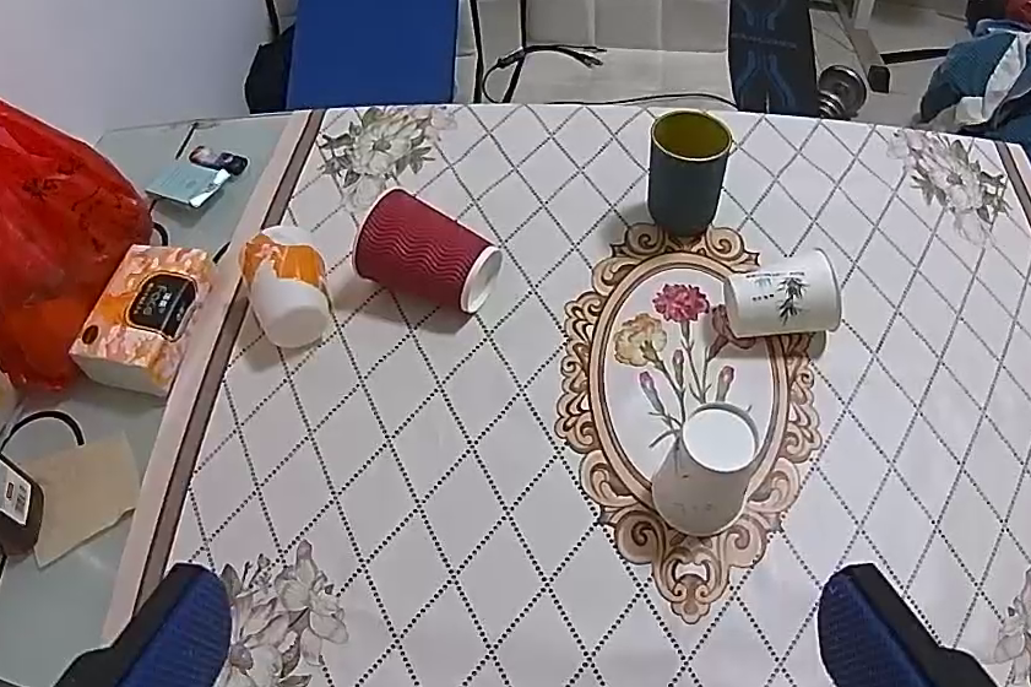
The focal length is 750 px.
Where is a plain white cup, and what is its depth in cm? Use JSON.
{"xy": [706, 471], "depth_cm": 46.1}
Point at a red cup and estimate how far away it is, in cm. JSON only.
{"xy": [424, 254], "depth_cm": 60.6}
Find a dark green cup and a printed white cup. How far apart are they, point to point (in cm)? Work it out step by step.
Dark green cup: at (690, 168), depth: about 60.7 cm
Printed white cup: at (781, 291), depth: about 57.0 cm
Offset across the image: about 12.3 cm
Depth offset = 60.7 - 57.0 = 3.7 cm
Straight-line distance = sqrt(offset across the image^2 + depth offset^2) = sqrt(12.3^2 + 3.7^2) = 12.8 cm
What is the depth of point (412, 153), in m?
0.768
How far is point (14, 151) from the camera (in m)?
0.552
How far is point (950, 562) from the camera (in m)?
0.485
